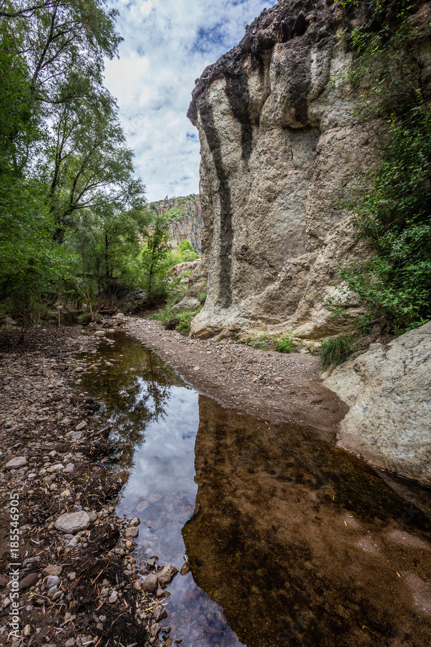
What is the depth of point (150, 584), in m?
2.078
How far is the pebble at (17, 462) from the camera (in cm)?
311.7
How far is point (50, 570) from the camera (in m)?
2.033
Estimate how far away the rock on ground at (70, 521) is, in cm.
249.4
